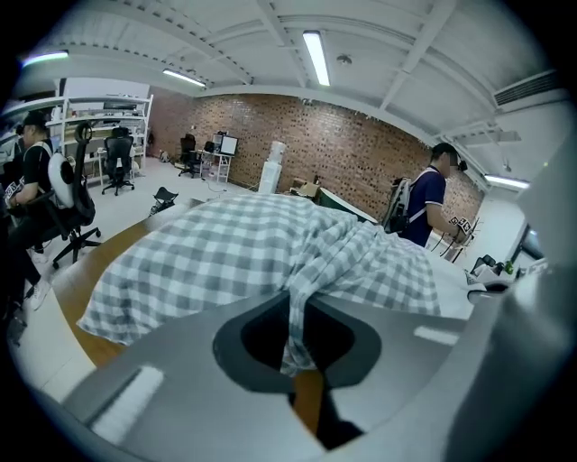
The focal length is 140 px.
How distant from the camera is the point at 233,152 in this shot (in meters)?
3.040

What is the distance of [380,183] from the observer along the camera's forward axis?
263.0 cm

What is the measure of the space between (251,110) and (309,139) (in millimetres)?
1703

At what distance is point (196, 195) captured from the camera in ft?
7.351

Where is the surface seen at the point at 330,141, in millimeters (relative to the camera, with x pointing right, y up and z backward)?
(816, 1810, -2617)

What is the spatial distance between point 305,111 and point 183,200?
3055 mm

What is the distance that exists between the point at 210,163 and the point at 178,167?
1463 mm

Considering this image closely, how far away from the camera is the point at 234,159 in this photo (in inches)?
128.49

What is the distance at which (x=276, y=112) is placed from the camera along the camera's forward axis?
2658 mm

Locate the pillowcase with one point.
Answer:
(252, 253)

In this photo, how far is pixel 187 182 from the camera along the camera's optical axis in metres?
2.632

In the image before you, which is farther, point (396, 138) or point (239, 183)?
point (239, 183)

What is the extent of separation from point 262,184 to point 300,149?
1.158m

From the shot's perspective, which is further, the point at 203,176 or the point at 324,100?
the point at 203,176

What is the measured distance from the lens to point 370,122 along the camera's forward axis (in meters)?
2.270

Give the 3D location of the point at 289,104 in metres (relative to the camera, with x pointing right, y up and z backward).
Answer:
(-0.059, 2.780, -2.528)

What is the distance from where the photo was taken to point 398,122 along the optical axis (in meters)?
2.051
